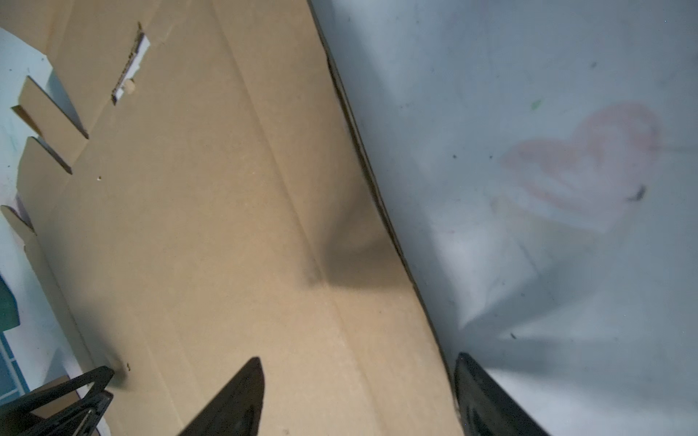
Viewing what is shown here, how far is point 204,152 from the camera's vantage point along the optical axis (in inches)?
5.52

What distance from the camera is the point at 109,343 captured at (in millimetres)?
268

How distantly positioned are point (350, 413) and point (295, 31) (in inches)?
6.91

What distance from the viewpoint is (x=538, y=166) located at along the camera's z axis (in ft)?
0.254

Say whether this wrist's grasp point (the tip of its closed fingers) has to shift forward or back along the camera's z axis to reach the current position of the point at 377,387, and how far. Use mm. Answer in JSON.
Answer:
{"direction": "forward", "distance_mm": 28}

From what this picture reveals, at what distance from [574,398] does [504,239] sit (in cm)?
5.8

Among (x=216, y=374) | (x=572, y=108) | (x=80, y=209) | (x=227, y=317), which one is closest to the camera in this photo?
(x=572, y=108)

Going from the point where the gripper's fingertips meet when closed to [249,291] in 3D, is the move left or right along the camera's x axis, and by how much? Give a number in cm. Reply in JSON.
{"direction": "left", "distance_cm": 6.2}

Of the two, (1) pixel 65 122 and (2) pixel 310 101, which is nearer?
(2) pixel 310 101

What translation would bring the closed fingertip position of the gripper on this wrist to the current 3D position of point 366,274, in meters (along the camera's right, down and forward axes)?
(0.006, -0.031, 0.017)

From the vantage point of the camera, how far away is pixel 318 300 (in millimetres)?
127

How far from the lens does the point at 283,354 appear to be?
0.484 ft

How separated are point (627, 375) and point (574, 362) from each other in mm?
14

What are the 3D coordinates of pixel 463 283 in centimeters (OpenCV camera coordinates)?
(4.1, 2.0, 9.4)

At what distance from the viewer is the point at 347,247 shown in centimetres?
11.3

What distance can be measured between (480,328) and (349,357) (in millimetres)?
65

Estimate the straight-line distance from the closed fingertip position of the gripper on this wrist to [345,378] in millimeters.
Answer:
43

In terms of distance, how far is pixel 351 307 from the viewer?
0.119 m

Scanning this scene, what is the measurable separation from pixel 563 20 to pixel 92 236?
0.348 metres

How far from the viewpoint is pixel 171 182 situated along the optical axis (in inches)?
6.30

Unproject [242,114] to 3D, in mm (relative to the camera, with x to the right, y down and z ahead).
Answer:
(-56, -53, 123)

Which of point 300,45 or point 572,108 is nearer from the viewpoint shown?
point 572,108

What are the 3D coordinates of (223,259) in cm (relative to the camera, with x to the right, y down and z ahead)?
(-8.2, 1.8, 15.3)

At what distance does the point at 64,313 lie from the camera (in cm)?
30.9

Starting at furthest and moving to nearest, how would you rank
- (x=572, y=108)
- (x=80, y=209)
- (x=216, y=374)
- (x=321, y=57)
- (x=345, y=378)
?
1. (x=80, y=209)
2. (x=216, y=374)
3. (x=345, y=378)
4. (x=321, y=57)
5. (x=572, y=108)

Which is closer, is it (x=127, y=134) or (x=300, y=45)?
(x=300, y=45)

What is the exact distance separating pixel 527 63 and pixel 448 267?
0.216 ft
